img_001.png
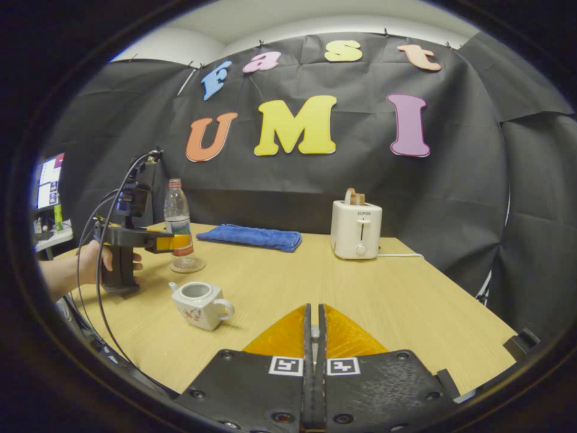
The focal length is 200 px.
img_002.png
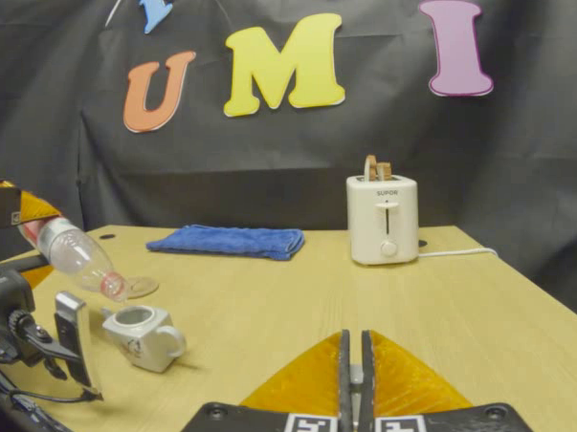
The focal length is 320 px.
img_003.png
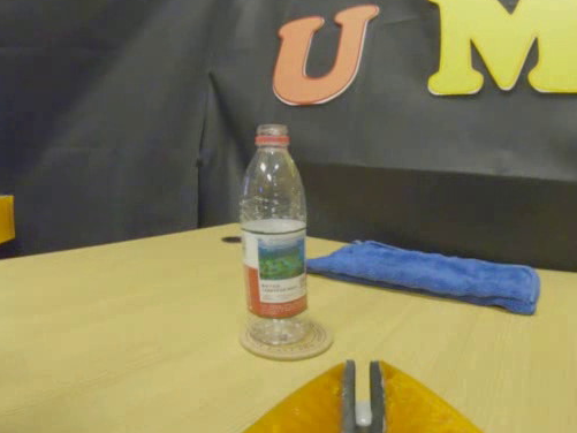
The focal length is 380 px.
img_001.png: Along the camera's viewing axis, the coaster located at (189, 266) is 43.0 centimeters out.
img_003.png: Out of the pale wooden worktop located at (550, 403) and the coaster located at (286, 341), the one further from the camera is the coaster.
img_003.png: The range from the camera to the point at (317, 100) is 101.3 centimeters.
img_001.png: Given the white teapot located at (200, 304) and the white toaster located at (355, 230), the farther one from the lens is the white toaster.
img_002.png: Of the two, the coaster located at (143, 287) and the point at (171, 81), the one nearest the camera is the coaster located at (143, 287).
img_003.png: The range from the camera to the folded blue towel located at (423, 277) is 50.7 centimeters.
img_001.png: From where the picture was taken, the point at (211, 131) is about 100.3 centimeters away.
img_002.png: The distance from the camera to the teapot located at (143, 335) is 24.4 centimeters.
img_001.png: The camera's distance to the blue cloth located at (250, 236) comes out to 68.3 centimeters.
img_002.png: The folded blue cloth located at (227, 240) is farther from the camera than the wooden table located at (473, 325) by 43.9 centimeters.
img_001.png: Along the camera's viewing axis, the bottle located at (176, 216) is 40.1 centimeters out.
